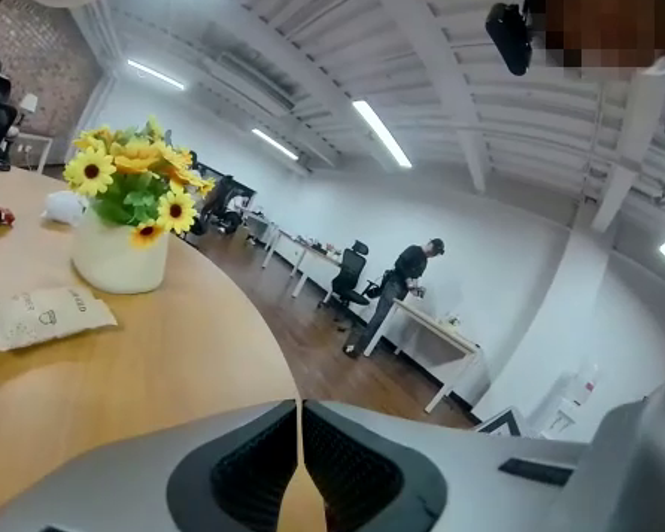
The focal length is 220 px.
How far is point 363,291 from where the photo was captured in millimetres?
3825

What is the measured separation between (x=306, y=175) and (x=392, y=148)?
3434 mm

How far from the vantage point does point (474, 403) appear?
2327mm

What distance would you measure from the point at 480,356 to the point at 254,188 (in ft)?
17.801

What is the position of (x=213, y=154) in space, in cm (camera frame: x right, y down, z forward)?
(-248.4, -247.7, 425.7)

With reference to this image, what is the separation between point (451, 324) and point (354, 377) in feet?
4.251

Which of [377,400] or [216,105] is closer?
[377,400]

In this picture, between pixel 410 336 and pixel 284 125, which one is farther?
pixel 284 125

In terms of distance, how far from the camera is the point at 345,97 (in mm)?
2821

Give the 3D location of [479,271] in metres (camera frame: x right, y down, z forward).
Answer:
(1.943, 0.053, 2.781)

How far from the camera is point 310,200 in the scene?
17.583 ft

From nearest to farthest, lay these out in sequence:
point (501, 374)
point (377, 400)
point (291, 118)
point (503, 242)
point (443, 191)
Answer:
point (377, 400)
point (501, 374)
point (503, 242)
point (443, 191)
point (291, 118)

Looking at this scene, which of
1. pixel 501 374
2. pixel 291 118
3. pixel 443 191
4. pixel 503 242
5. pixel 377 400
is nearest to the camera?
pixel 377 400

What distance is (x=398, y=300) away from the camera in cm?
249.9

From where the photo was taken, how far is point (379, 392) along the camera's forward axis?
70.27 inches

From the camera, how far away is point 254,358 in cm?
24.3

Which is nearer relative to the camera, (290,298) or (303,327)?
(303,327)

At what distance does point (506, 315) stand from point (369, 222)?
262.3 centimetres

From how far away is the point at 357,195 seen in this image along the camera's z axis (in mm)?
4470

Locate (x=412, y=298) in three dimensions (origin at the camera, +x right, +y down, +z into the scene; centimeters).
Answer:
(118.2, 47.1, 327.0)

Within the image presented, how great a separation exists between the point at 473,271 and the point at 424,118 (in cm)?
206.3

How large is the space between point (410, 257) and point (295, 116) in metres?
3.605

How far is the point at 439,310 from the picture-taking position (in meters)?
2.980
